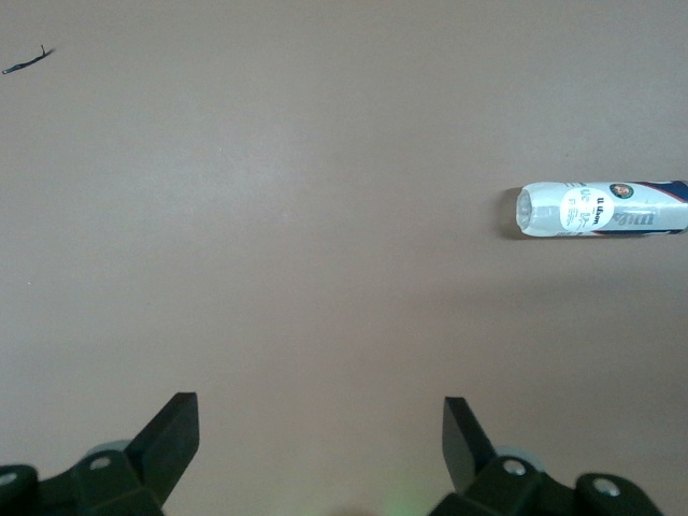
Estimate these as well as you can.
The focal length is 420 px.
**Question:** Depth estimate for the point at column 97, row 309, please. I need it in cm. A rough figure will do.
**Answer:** Roughly 67 cm.

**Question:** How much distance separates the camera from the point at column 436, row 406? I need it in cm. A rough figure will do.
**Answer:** 67 cm.

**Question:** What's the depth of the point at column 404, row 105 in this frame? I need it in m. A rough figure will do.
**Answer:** About 0.61 m.

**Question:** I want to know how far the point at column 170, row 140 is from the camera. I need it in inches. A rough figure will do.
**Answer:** Around 25 in.

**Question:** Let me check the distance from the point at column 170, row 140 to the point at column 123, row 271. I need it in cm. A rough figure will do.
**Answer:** They're about 22 cm apart.

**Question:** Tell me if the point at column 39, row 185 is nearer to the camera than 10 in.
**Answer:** no

